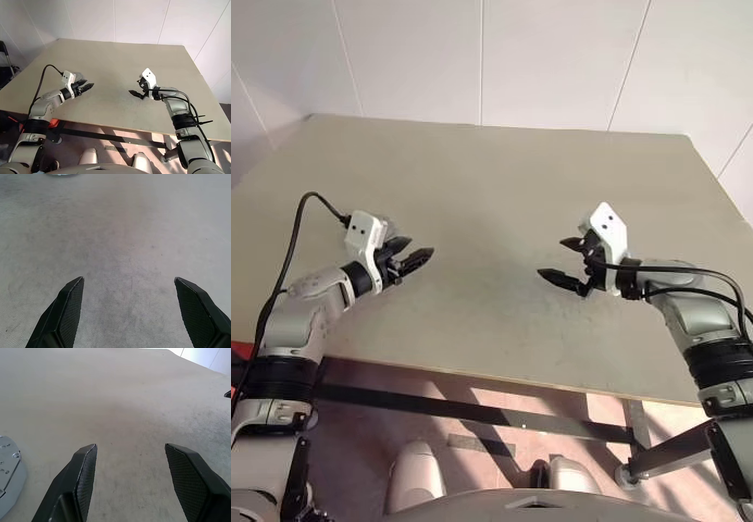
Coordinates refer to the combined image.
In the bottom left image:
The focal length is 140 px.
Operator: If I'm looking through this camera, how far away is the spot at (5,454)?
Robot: About 14.7 centimetres from the camera.
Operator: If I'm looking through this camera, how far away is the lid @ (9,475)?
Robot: About 13.2 centimetres from the camera.
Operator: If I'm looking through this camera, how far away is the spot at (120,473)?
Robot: About 16.4 centimetres from the camera.
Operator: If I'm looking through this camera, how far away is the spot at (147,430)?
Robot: About 23.3 centimetres from the camera.
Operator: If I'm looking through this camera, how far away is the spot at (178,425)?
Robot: About 25.5 centimetres from the camera.
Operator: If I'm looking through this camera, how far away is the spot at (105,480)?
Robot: About 15.5 centimetres from the camera.
